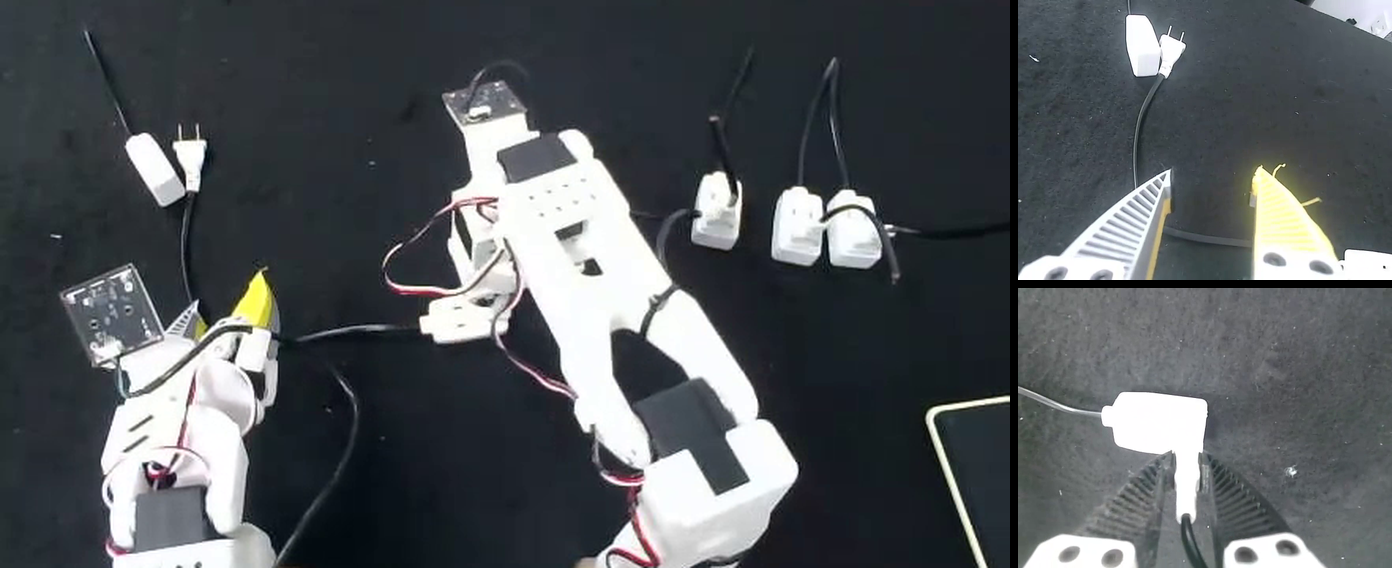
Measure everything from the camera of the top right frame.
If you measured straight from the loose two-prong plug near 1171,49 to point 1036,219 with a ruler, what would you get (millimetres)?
About 171 mm

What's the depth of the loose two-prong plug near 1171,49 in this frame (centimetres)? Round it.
About 24 cm

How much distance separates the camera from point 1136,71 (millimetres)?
About 222 mm

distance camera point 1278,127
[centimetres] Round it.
About 25 cm

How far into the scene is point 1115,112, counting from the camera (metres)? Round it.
About 0.21 m

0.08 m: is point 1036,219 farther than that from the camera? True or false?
True

